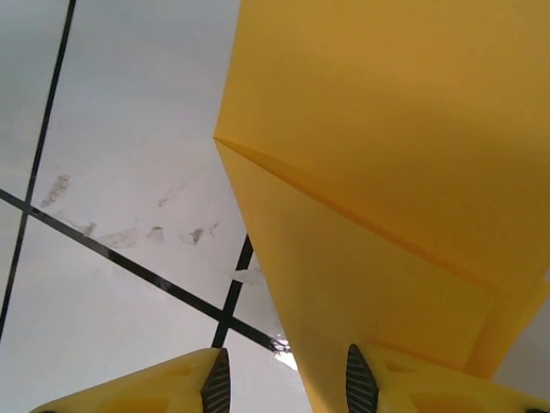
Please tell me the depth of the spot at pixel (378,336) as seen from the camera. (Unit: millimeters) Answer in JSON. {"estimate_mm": 103}
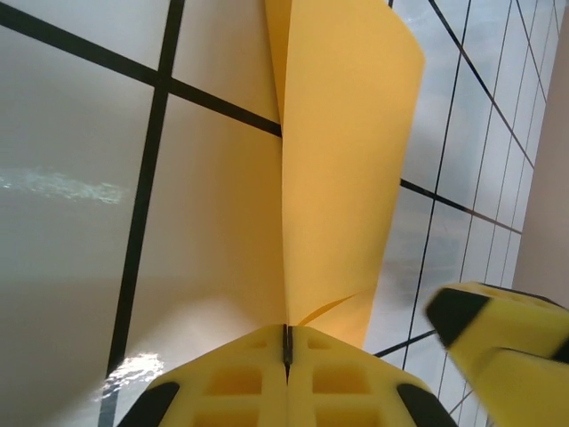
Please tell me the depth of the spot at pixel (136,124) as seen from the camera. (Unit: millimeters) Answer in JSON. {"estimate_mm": 83}
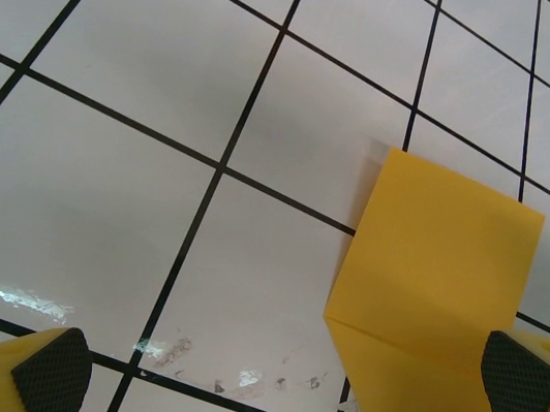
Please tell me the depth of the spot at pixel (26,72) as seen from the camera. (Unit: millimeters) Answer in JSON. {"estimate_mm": 184}
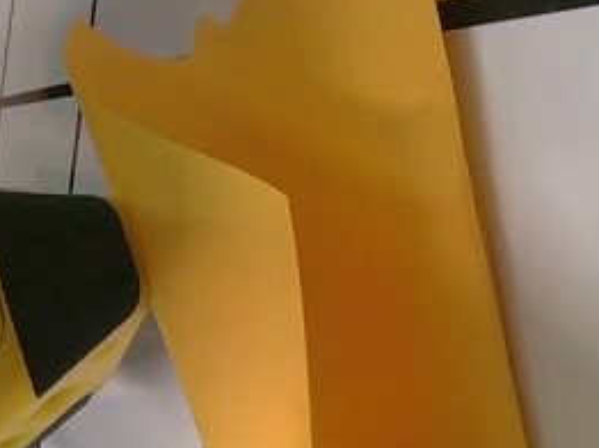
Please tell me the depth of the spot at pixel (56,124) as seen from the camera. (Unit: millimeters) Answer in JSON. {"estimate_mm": 257}
